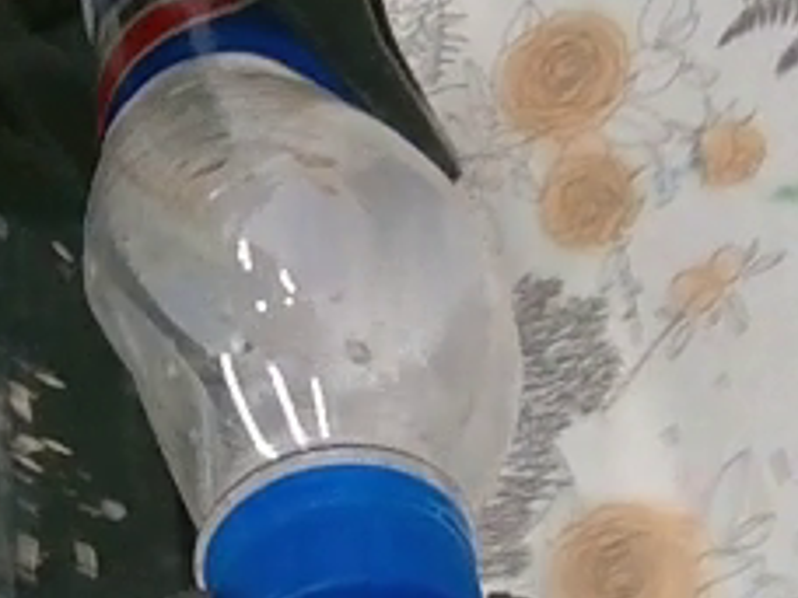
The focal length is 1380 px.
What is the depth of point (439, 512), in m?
0.152
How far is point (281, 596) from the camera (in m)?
0.140
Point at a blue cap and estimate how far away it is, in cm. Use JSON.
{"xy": [344, 575], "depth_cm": 14.0}
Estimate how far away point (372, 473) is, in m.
0.151
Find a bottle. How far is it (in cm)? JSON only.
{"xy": [288, 278], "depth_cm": 16.9}
